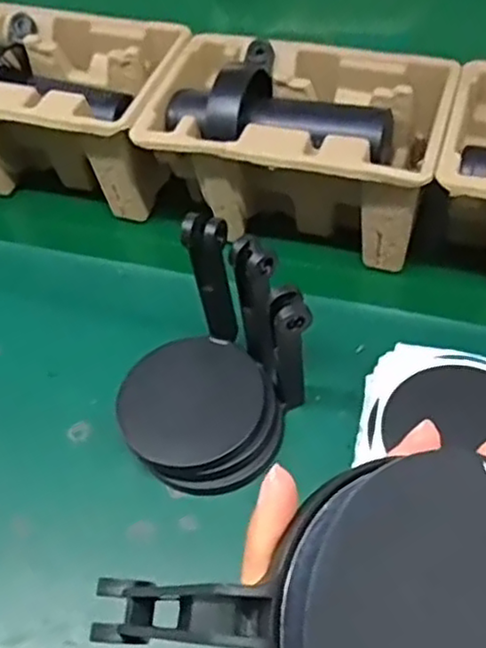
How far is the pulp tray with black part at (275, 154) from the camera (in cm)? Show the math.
Edges: (143, 110), (434, 173)
Physical size ≈ 24.1 cm
Size in the image = sqrt((434 - 143)^2 + (173 - 110)^2) = 298 px
Focal length ≈ 690 px
Depth = focal length * physical size / size in the image = 690 * 24.1 / 298 = 55.8 cm
